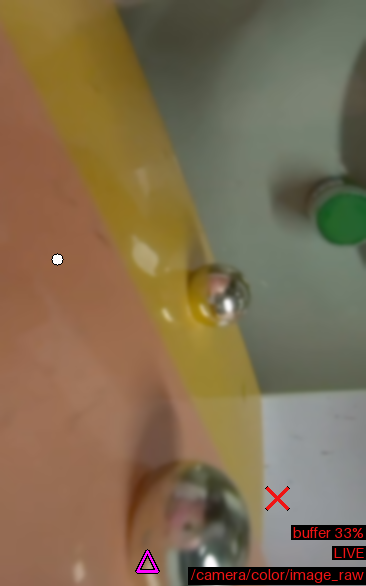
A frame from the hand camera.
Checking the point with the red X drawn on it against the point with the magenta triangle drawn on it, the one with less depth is the point with the magenta triangle drawn on it.
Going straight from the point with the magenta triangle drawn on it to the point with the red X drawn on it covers 459 mm.
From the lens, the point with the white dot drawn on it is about 63 mm away.
